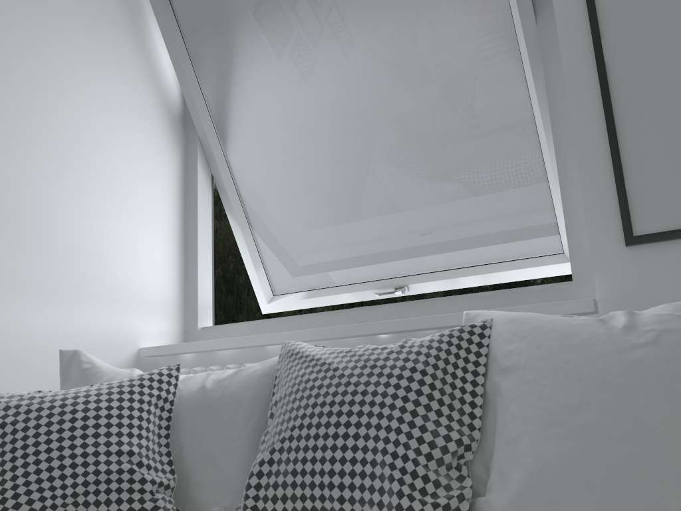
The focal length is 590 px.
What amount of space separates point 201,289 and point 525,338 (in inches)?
56.3

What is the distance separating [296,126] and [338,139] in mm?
171

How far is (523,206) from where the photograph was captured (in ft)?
6.32

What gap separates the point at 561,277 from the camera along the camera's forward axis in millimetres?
5600

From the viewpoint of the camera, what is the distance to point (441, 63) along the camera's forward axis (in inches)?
73.8

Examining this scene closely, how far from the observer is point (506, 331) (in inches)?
43.1

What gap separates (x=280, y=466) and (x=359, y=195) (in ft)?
4.06

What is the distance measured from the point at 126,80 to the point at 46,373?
1.06 metres

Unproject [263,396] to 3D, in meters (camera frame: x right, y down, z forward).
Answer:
(-0.17, 0.32, 1.33)

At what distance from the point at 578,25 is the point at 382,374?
1.04m

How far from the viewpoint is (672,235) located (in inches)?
51.3

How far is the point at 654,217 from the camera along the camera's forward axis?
4.37ft

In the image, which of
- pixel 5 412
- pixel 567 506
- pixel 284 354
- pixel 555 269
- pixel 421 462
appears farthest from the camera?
pixel 555 269

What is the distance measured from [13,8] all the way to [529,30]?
5.02 feet

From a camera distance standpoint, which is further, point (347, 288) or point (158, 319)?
point (347, 288)

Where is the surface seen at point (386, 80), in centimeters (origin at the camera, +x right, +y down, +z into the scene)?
(15, -58, 197)

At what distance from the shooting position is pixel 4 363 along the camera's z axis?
5.18 feet

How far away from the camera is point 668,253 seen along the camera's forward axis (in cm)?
131

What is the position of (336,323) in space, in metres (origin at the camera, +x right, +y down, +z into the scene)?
(-0.01, 0.22, 1.86)

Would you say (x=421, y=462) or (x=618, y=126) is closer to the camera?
(x=421, y=462)

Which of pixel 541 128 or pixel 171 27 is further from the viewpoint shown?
pixel 171 27

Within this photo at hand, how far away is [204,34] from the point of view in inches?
85.8

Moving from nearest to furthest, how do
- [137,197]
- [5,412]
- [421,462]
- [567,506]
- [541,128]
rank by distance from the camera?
[567,506], [421,462], [5,412], [541,128], [137,197]
